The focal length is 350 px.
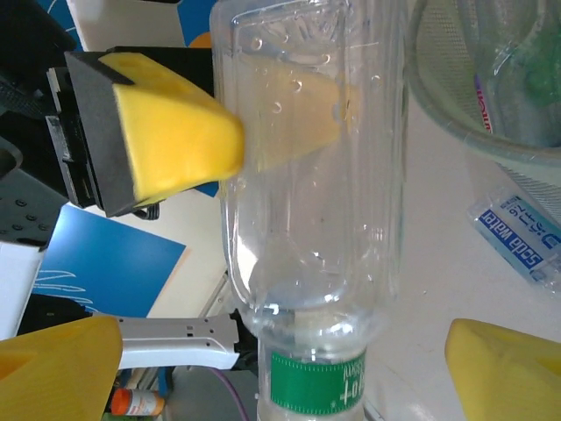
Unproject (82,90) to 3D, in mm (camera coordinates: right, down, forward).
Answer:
(-62, -38, 107)

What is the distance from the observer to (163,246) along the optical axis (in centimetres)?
73.1

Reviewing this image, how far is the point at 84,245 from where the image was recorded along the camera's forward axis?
653 millimetres

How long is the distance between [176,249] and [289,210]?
693 millimetres

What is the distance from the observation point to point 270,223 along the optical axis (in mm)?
102

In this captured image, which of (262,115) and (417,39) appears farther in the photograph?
(417,39)

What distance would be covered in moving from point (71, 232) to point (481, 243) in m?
0.671

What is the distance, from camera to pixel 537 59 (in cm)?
28.5

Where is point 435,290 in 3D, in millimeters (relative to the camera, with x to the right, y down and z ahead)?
(205, 105, 450)

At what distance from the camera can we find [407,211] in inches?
20.67

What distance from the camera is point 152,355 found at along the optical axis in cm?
42.2

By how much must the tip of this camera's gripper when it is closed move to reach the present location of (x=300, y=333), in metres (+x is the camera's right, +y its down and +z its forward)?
(0.005, 0.004, 0.011)

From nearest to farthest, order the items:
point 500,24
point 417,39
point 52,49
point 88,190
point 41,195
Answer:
1. point 88,190
2. point 52,49
3. point 41,195
4. point 417,39
5. point 500,24

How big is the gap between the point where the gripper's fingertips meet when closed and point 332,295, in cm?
1.9

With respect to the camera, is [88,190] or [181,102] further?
[88,190]

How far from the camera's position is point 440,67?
0.255 m

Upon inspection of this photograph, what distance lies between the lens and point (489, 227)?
37.5cm

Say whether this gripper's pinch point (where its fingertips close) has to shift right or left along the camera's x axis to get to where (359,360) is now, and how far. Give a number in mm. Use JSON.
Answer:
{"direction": "right", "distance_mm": 26}

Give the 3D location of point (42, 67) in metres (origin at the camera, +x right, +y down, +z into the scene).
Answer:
(-0.125, -0.075, 0.180)

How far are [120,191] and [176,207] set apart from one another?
625 mm

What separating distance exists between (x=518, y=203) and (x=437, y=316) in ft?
0.549

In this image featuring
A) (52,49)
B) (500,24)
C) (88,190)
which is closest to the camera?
(88,190)

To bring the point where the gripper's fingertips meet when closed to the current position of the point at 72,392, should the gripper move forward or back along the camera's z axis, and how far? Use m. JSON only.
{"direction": "back", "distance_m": 0.019}

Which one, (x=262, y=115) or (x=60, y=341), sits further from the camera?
(x=262, y=115)

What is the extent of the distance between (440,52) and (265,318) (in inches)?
9.89

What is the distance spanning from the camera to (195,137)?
0.313 ft

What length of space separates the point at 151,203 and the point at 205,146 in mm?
34
